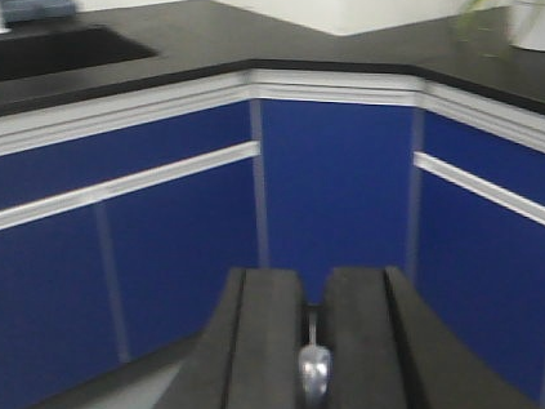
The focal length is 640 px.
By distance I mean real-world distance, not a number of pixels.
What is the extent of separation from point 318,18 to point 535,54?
1.773ft

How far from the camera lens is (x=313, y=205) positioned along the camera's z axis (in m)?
1.520

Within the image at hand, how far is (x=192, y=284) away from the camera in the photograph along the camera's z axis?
1.532m

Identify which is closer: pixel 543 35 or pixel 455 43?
pixel 543 35

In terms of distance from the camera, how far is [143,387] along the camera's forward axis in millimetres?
1542

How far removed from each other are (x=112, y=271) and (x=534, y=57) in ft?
3.329

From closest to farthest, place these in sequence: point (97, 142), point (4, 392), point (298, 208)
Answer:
point (97, 142)
point (4, 392)
point (298, 208)

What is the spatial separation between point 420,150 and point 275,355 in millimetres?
1341

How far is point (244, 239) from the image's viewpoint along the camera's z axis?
1571mm

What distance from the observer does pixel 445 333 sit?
95mm

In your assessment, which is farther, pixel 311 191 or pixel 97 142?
pixel 311 191

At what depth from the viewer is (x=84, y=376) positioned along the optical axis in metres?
1.460

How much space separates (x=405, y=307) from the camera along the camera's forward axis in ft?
0.332

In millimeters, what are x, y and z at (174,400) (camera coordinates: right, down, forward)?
(-12, 24, 83)

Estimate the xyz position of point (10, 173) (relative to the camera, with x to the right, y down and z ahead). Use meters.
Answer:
(-0.478, -0.059, 1.206)

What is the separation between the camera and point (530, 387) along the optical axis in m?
1.297

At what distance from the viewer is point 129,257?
1411 millimetres

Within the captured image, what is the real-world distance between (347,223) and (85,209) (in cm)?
58.9

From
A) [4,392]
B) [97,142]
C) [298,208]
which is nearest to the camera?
[97,142]

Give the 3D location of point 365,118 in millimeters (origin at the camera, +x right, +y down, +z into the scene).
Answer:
(206, -191, 1386)

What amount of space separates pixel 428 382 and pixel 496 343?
139.4 centimetres

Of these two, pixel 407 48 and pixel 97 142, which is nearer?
pixel 97 142

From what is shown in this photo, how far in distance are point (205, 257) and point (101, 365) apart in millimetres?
320
